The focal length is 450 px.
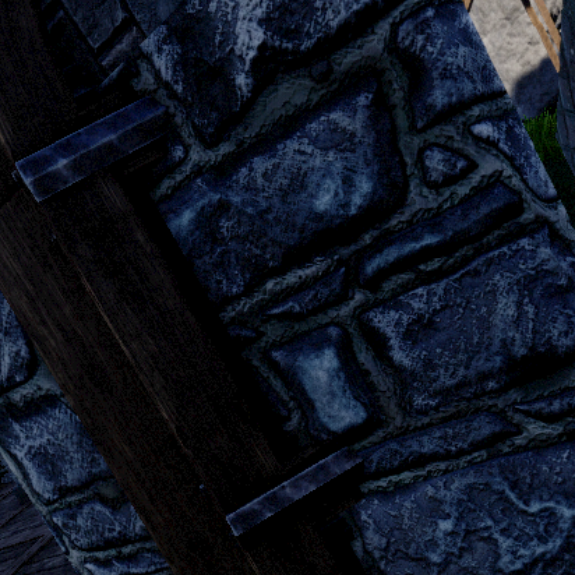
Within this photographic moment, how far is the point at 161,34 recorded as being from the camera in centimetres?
125

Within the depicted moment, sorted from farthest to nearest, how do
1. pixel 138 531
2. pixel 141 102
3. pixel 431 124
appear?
1. pixel 138 531
2. pixel 141 102
3. pixel 431 124

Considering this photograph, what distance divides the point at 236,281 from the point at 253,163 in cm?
34

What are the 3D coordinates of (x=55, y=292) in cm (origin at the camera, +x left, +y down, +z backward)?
(84, 2, -157)

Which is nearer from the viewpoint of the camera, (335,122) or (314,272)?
(335,122)

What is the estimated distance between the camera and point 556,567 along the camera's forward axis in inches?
48.2

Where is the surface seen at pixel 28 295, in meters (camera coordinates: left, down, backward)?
(0.96, 0.03, -1.62)

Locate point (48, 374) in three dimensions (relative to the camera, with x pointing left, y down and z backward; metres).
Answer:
(0.95, 0.35, -1.71)

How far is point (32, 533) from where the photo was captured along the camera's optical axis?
6.09m

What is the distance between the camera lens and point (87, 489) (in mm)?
1800

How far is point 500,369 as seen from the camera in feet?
3.79

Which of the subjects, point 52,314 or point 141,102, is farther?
point 52,314

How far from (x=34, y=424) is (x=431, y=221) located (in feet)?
5.73

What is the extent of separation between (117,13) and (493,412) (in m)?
1.49

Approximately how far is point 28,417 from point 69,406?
0.26 metres

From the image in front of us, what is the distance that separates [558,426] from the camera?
1.14m

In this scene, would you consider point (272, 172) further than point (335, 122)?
Yes

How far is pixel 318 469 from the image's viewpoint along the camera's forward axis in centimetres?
133

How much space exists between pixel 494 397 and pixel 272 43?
3.50ft

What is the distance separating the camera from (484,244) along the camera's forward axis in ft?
3.63

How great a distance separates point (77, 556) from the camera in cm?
194

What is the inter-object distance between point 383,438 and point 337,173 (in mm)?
767

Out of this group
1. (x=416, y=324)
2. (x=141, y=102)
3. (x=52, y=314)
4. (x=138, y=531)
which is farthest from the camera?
(x=138, y=531)
